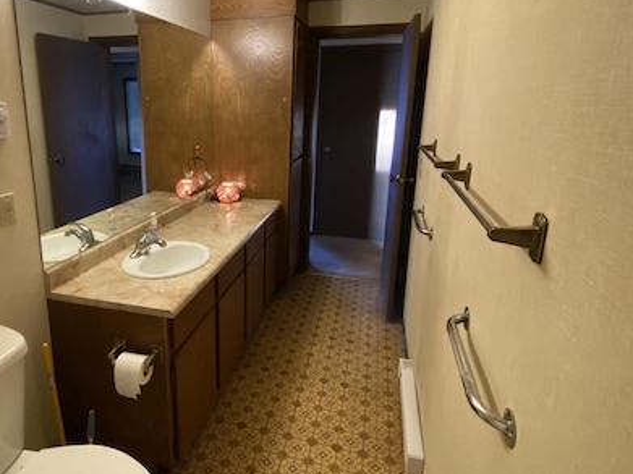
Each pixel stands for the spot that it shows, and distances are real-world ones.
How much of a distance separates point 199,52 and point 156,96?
46cm

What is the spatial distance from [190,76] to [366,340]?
2.10 meters

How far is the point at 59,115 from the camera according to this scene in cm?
145

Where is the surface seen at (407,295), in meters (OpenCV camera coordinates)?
(0.54, 0.36, 2.83)

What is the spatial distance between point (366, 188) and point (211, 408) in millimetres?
3012

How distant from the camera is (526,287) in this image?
2.58 ft

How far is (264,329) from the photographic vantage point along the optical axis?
2803 mm

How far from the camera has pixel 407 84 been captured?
254 centimetres

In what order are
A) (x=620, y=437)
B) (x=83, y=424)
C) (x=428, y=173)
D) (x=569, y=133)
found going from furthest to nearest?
(x=428, y=173)
(x=83, y=424)
(x=569, y=133)
(x=620, y=437)

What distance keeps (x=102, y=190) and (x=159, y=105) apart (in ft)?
2.67

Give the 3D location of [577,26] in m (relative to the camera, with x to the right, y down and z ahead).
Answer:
(0.37, -0.31, 0.64)

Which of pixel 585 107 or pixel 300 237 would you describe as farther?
pixel 300 237

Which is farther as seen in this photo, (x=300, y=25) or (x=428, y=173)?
(x=300, y=25)

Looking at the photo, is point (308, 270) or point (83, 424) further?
point (308, 270)

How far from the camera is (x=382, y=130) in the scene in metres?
4.22

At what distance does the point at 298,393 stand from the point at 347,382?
0.97 ft

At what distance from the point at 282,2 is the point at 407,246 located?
1.92m

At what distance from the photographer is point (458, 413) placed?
123 cm

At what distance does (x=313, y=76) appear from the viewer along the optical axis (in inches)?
129

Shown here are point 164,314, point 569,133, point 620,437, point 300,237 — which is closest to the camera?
point 620,437

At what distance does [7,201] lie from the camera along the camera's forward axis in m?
1.17

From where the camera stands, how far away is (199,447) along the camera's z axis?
1.84 m

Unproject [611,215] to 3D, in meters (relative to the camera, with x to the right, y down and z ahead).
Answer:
(0.34, -0.03, 0.55)
